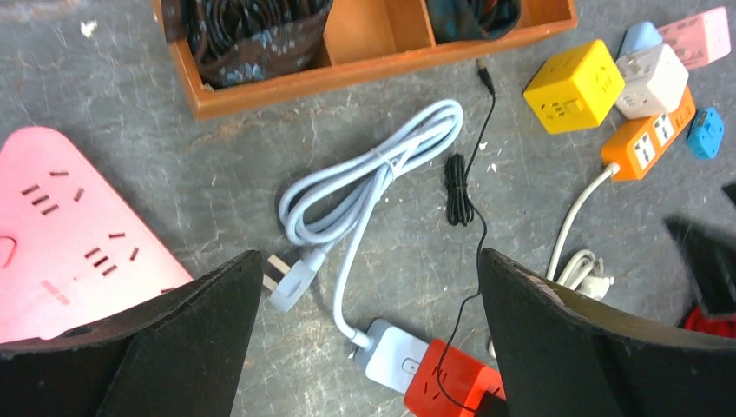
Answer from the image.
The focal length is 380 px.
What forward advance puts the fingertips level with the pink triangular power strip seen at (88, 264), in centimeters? 2.4
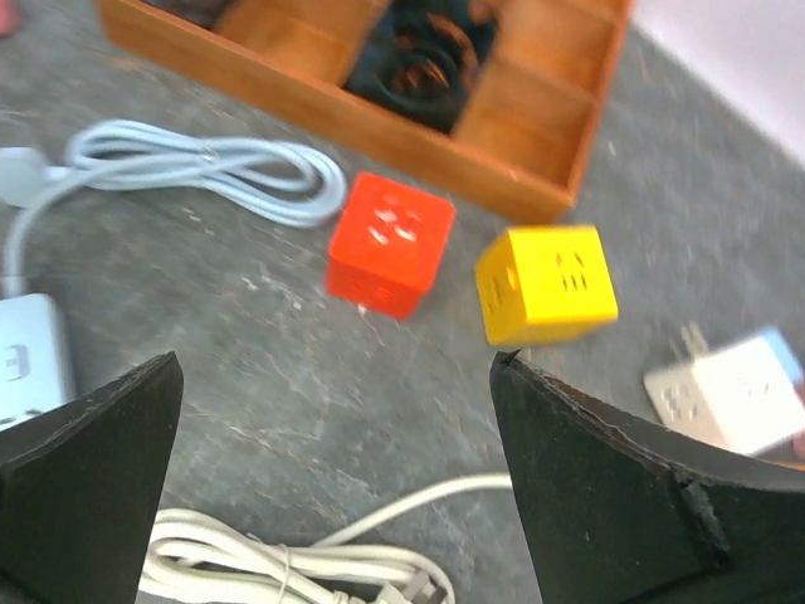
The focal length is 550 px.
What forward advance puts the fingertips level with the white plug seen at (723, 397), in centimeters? 7.6
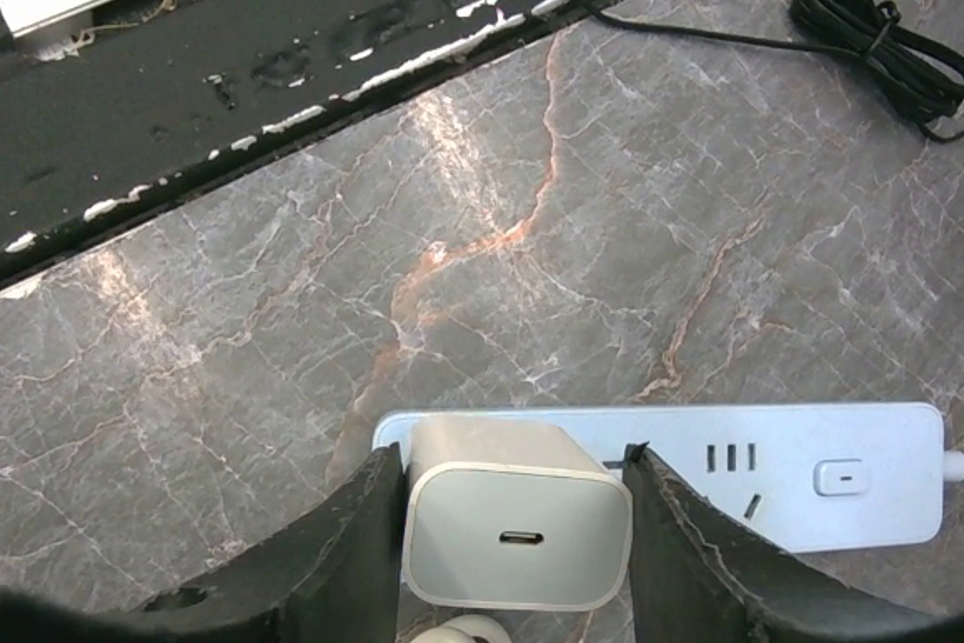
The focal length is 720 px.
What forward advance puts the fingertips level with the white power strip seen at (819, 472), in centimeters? 2.9
